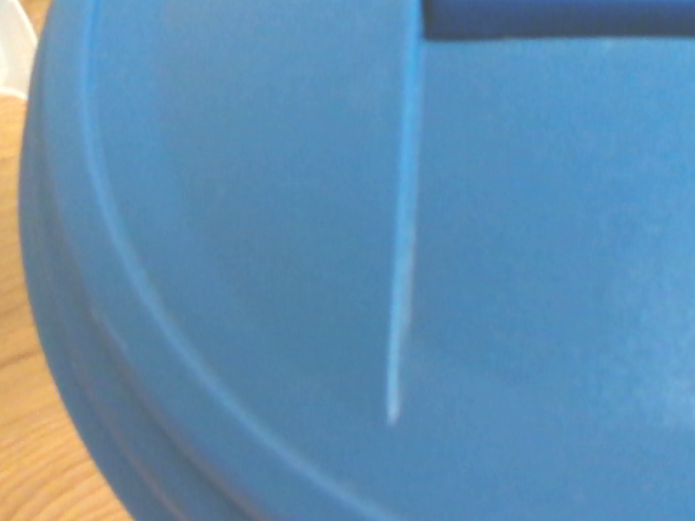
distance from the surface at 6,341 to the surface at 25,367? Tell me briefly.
About 0.012 m.
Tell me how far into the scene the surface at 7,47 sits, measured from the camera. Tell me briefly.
Close to 0.327 m.
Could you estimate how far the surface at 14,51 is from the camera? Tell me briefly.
About 0.328 m.
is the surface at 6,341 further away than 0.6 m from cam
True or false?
False
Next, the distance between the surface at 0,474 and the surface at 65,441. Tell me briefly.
My estimate is 0.021 m.
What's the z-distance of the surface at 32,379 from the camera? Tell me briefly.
Maybe 0.326 m.
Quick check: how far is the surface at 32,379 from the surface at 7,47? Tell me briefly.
It's about 0.103 m.
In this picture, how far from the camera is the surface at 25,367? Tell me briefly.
Its depth is about 0.328 m.
